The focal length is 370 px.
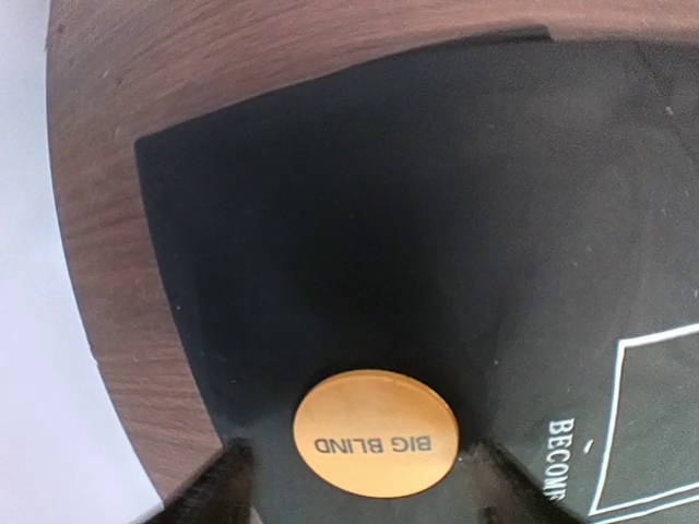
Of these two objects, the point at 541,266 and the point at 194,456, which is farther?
the point at 194,456

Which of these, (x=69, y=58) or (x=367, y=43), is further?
(x=69, y=58)

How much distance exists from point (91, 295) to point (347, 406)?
0.127 m

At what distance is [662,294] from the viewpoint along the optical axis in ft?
0.238

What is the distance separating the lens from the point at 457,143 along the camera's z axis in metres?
0.079

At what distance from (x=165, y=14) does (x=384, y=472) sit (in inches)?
6.69

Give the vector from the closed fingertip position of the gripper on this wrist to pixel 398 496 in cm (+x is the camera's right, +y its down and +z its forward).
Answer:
(1.1, 2.0, 1.0)

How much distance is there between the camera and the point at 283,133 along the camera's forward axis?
89 millimetres

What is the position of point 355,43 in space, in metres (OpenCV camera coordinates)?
(-0.001, -0.059, 0.082)

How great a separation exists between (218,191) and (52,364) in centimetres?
14.6

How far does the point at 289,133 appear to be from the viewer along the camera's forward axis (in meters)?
0.088

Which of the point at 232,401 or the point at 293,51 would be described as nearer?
the point at 293,51

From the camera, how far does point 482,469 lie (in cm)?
8.2

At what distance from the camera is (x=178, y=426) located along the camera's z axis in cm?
13.8

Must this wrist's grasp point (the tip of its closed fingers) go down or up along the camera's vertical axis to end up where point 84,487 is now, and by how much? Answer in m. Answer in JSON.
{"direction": "down", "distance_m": 0.074}

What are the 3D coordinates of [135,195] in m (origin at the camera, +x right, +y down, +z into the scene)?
(-0.081, -0.028, 0.114)

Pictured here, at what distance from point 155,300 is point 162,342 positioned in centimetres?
1.7

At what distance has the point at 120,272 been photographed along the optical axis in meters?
0.125

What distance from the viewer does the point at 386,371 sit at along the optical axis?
9.7cm

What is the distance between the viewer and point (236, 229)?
98 millimetres

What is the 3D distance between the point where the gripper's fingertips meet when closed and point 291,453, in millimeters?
35

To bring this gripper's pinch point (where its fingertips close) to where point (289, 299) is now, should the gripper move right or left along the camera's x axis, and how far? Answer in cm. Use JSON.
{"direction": "left", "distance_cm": 2.0}

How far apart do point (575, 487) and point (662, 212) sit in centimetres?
8.8

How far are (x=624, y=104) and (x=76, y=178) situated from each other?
0.194 meters

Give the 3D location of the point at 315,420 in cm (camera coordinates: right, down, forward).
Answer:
(-1.3, 4.4, 10.2)
